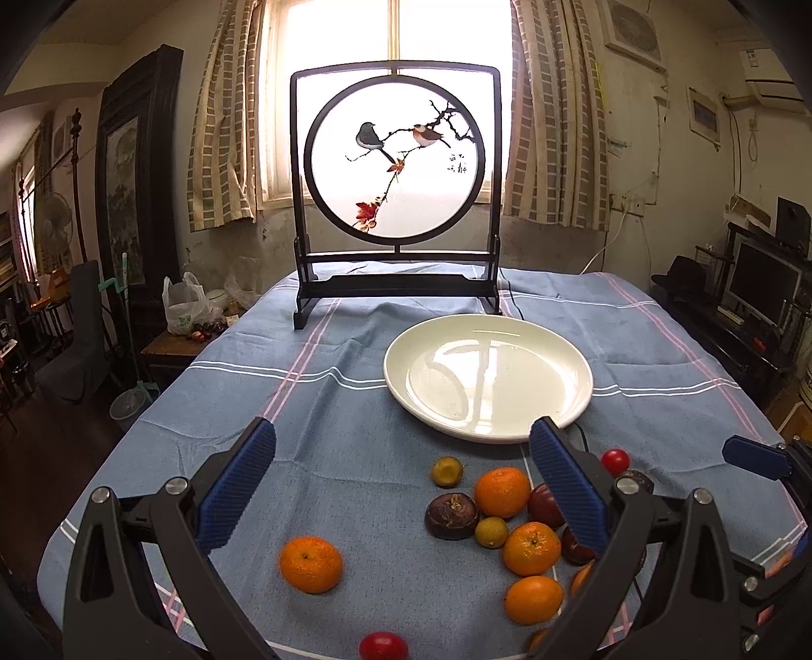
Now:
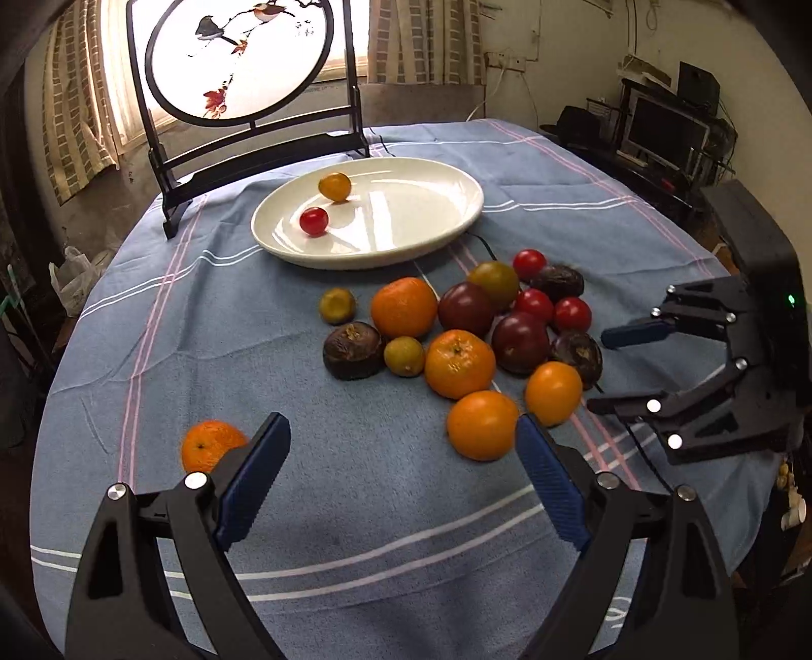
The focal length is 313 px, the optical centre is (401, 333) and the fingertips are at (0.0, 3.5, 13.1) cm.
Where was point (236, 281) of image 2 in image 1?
[358, 411]
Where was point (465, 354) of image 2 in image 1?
[539, 546]
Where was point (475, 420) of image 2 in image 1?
[529, 597]
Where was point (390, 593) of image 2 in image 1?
out of view
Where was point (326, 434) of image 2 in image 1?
[409, 574]
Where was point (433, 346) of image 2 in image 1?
[516, 532]
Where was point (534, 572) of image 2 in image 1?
out of view
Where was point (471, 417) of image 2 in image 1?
[527, 594]
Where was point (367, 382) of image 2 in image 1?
[455, 544]
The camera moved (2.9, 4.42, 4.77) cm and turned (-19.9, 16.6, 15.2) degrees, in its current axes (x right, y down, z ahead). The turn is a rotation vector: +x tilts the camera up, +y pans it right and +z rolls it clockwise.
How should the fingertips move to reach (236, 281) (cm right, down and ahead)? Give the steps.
Match in image 1: (358, 411)
Lens distortion: too large to triangulate
Depth ≈ 27.5 cm
Right of the camera ≈ -16.3 cm
Down from the camera ≈ -5.2 cm
Offset = (right, down, depth) − fingertips = (-16.3, -5.2, 27.5) − (0.0, 3.5, 13.1) = (-16.3, -8.7, 14.4) cm
Would the fingertips close on that exact spot? no
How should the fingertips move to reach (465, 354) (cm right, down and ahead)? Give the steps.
Match in image 1: (539, 546)
Lens distortion: too large to triangulate
Depth ≈ 17.6 cm
Right of the camera = (x − centre x) × depth / focal length = (465 − 401) × 17.6 / 313 = 3.6 cm
Down from the camera = (y − centre y) × depth / focal length = (354 − 333) × 17.6 / 313 = 1.2 cm
Offset = (right, down, depth) − fingertips = (3.6, 1.2, 17.6) − (0.0, 3.5, 13.1) = (3.6, -2.3, 4.5) cm
Would the fingertips close on that exact spot? no
